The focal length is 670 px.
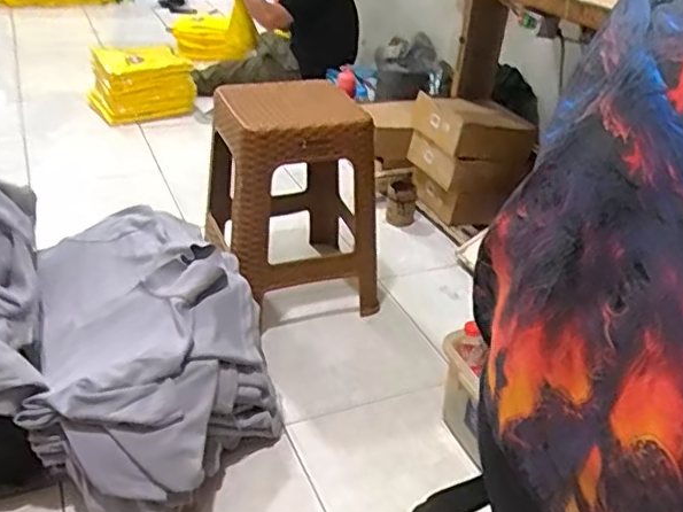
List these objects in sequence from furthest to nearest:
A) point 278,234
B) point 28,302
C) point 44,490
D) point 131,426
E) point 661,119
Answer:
1. point 278,234
2. point 28,302
3. point 44,490
4. point 131,426
5. point 661,119

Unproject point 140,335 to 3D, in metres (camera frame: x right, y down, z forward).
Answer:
(-0.355, 0.141, 1.170)

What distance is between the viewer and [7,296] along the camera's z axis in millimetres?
1219

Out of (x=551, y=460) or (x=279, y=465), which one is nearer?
(x=551, y=460)

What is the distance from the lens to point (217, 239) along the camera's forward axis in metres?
1.638

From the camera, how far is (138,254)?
1290 millimetres

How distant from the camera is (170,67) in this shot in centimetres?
273.0

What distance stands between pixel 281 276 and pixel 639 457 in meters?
1.226

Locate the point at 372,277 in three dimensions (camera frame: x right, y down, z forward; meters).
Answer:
(0.071, 0.050, 1.552)

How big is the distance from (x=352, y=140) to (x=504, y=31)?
0.864 m

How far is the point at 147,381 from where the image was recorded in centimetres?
104.7

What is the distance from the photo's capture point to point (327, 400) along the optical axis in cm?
134.3

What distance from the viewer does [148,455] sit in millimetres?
994

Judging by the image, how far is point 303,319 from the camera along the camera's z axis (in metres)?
1.566

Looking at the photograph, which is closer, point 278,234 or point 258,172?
point 258,172

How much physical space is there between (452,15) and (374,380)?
5.462 ft

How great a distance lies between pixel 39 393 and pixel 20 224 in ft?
1.601

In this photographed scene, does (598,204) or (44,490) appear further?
(44,490)

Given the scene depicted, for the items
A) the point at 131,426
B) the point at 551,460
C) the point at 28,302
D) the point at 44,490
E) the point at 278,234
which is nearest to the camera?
the point at 551,460

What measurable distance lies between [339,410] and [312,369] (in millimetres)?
132

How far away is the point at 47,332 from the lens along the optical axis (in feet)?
4.162

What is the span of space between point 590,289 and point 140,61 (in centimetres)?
272.4

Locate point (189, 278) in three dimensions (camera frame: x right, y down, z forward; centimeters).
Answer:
(-26.7, 4.0, 116.9)
